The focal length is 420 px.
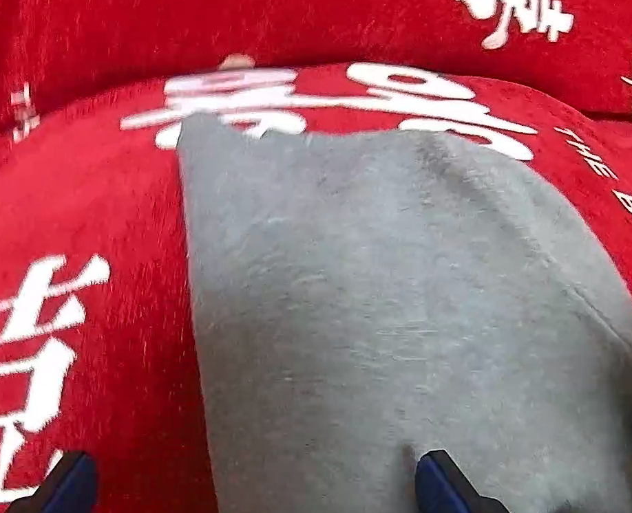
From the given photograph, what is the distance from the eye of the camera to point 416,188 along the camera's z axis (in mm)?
206

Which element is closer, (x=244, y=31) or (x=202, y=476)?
(x=202, y=476)

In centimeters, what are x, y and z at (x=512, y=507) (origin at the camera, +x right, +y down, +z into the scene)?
(6.9, 7.8, 11.2)

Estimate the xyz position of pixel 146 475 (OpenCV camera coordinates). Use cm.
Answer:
(-6.9, 8.9, 14.6)

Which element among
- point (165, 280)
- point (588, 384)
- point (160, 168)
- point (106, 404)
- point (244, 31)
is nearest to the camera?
point (588, 384)

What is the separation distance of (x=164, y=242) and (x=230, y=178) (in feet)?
0.209

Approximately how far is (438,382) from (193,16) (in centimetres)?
40.9

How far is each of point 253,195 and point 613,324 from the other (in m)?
0.170

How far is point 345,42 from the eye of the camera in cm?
43.3

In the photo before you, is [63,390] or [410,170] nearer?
[63,390]

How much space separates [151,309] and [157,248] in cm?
4.2

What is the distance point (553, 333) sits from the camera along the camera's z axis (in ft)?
0.504

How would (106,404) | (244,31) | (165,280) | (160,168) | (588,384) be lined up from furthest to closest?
(244,31), (160,168), (165,280), (106,404), (588,384)

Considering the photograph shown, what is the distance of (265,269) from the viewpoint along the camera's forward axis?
0.153 m

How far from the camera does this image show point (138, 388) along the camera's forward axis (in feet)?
0.556

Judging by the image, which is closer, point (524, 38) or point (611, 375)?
point (611, 375)

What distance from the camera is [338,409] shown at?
0.122 m

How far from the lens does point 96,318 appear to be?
7.54 inches

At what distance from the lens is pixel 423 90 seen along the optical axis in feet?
1.384

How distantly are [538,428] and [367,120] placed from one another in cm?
27.9

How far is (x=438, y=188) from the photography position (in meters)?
0.208

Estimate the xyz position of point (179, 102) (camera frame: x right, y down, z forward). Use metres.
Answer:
(-0.124, -0.153, 0.376)

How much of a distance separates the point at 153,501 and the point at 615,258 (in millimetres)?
327
